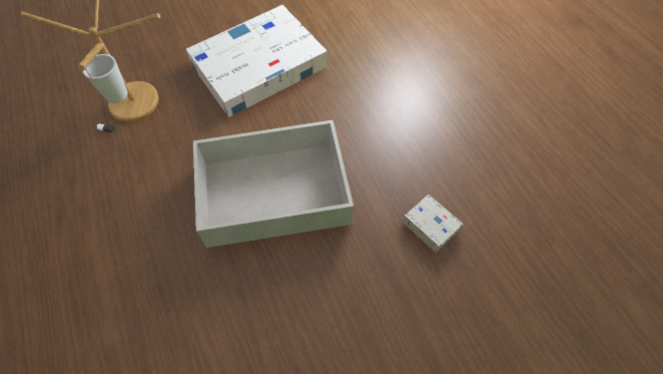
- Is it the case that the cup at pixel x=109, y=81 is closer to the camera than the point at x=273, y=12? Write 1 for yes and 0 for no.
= 1
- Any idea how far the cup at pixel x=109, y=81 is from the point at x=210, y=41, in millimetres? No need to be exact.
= 284
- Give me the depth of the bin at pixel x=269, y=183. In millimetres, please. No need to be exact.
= 899
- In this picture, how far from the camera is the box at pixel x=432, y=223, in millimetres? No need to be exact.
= 833
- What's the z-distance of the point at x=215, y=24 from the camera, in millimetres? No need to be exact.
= 1136
